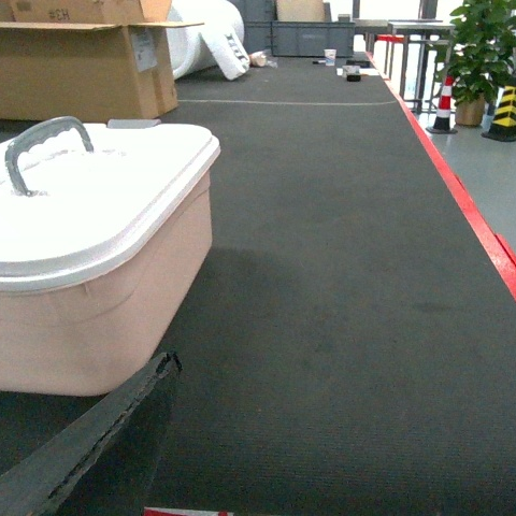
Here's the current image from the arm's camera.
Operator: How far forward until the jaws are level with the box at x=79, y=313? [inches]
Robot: 6.2in or so.
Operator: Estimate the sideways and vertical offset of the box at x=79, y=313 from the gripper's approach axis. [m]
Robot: It's 0.170m left and 0.104m down.
